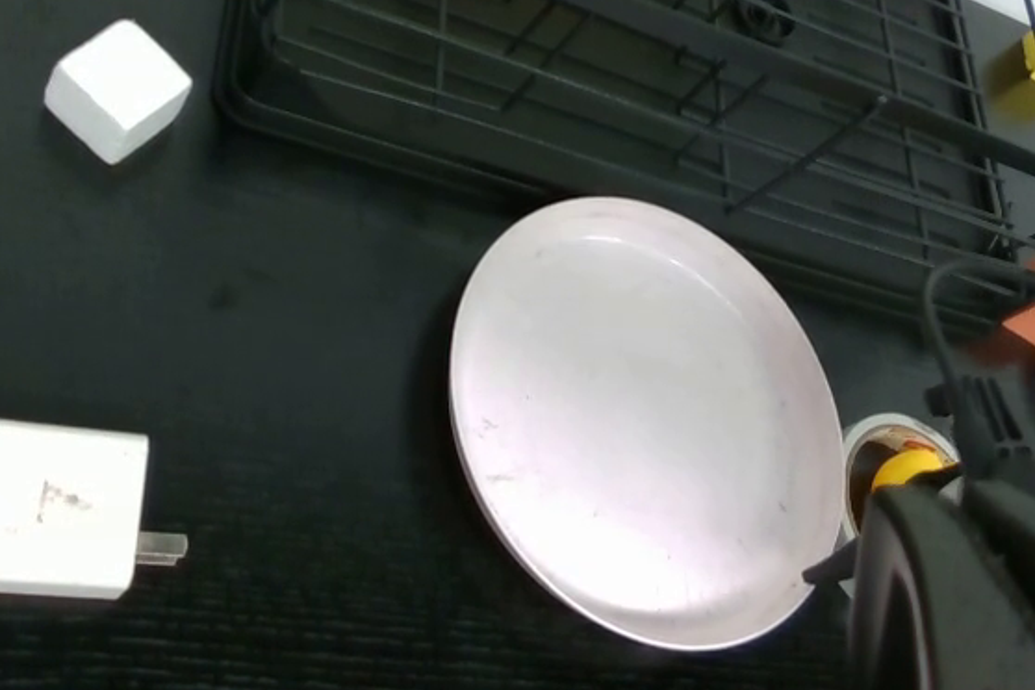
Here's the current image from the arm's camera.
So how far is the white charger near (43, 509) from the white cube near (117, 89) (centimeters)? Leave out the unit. 15.7
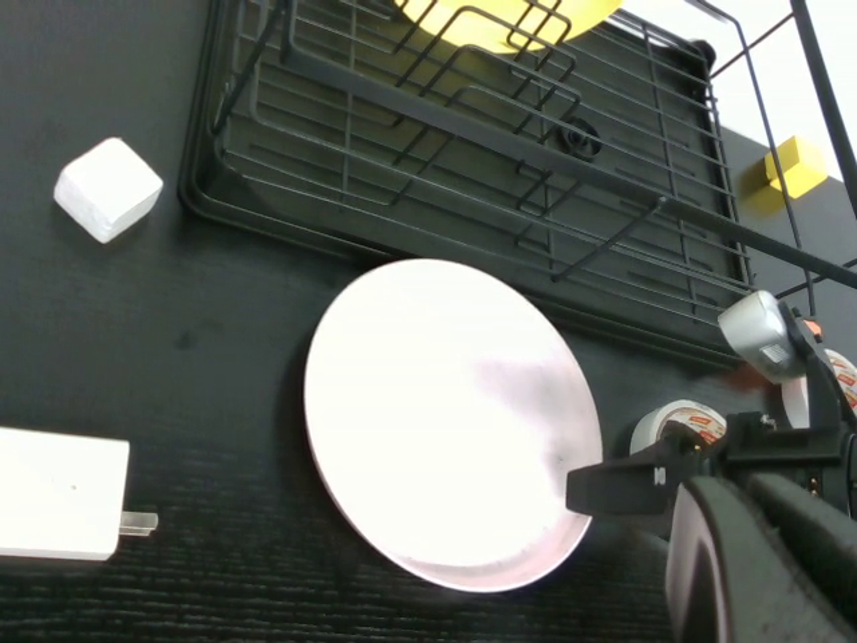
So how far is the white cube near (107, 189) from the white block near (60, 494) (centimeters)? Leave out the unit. 15.7
